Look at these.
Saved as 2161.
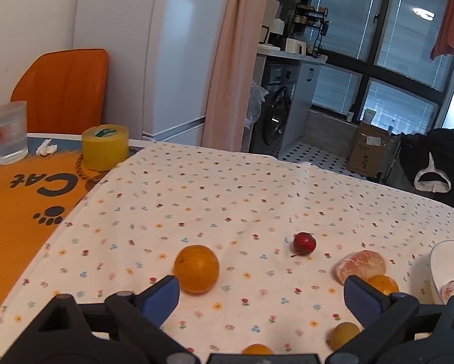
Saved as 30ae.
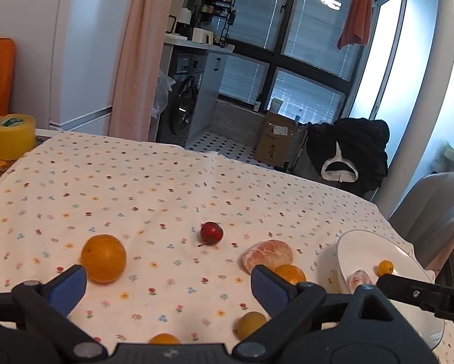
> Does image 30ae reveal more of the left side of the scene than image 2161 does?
no
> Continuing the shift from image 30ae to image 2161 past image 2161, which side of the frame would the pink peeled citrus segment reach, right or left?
right
